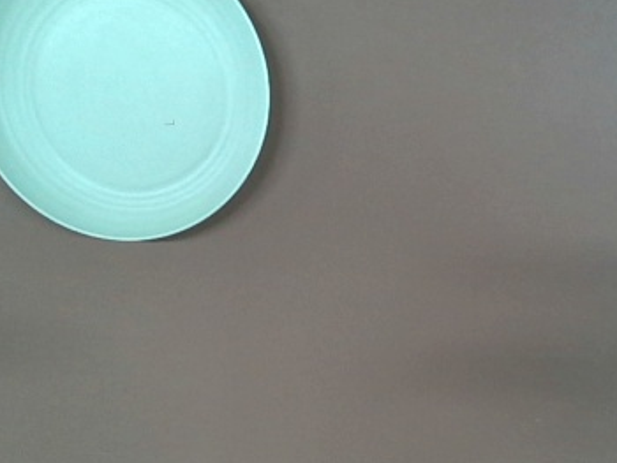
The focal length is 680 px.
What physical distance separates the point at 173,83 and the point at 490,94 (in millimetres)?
245

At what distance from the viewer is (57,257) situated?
572 millimetres

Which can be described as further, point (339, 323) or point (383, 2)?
point (339, 323)

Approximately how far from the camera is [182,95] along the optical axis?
0.54m

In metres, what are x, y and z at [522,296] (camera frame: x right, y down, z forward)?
(0.176, 0.054, 0.551)

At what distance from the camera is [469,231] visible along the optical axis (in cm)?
54.6

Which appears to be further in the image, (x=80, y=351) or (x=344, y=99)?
(x=80, y=351)

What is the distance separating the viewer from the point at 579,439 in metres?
0.56

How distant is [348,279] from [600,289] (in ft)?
0.68

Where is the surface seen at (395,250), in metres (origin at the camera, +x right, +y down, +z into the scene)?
(0.071, 0.016, 0.552)

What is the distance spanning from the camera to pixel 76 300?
577 millimetres

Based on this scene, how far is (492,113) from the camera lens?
531 millimetres

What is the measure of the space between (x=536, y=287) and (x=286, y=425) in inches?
9.50

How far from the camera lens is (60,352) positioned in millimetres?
585

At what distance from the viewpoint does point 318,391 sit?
0.57m

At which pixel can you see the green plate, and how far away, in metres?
(118, 83), 0.542 metres

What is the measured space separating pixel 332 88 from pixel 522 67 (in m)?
0.15
